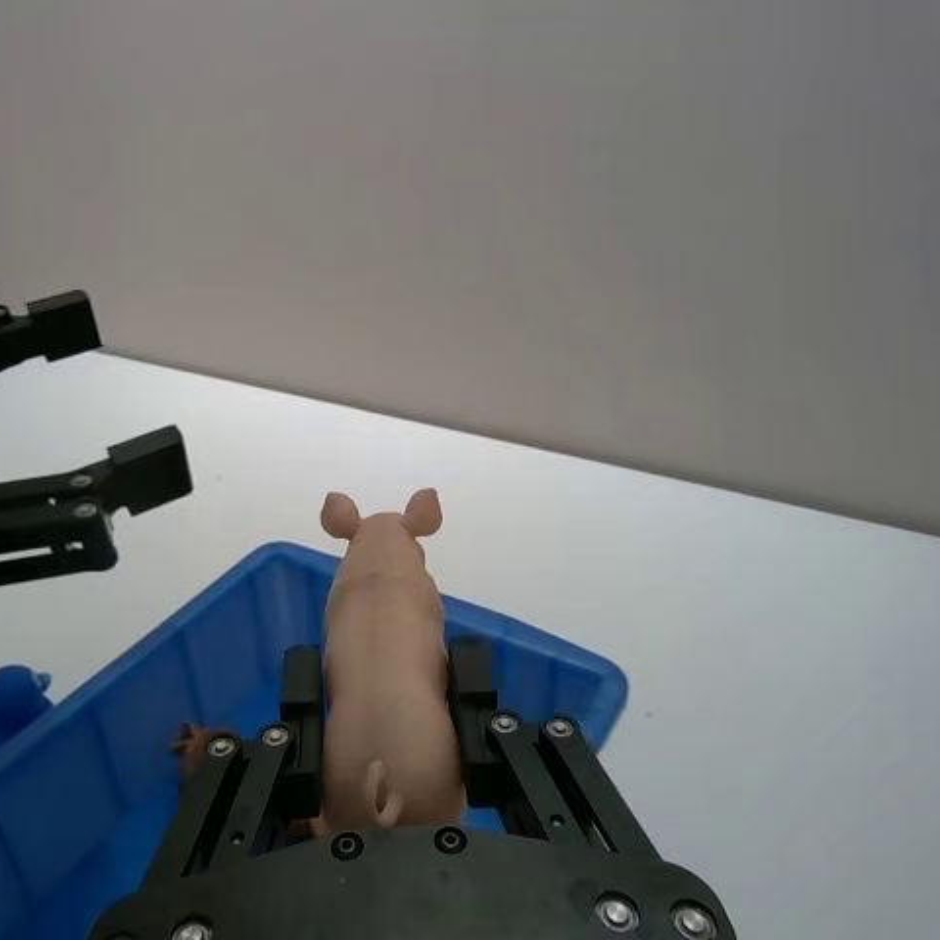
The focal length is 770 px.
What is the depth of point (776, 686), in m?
0.374
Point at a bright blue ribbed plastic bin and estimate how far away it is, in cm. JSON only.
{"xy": [55, 827], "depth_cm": 28.9}
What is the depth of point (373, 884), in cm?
10.0
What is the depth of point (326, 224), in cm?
59.2
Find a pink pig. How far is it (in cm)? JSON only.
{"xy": [390, 745], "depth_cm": 13.9}
